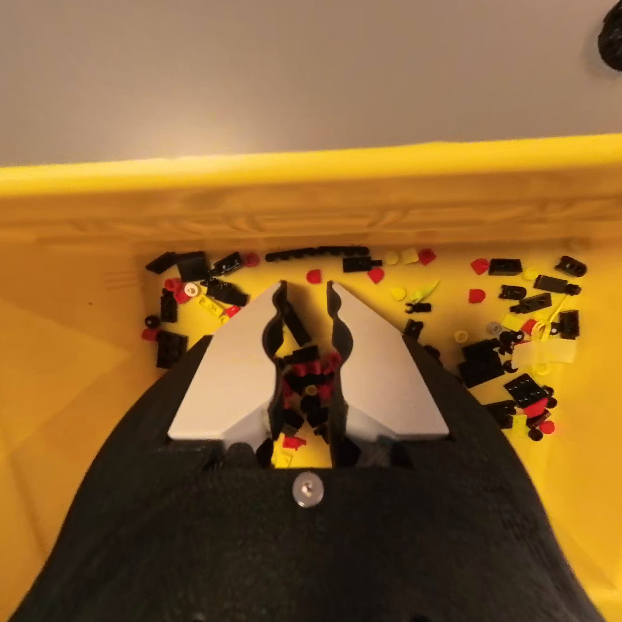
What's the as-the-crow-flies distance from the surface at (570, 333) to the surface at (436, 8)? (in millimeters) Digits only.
187

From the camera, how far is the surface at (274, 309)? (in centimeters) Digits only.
10.8

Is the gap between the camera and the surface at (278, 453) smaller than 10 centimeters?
Nope.

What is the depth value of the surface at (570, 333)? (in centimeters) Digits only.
15.2

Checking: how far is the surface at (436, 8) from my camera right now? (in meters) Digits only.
0.129

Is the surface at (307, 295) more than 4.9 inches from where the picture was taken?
Yep.

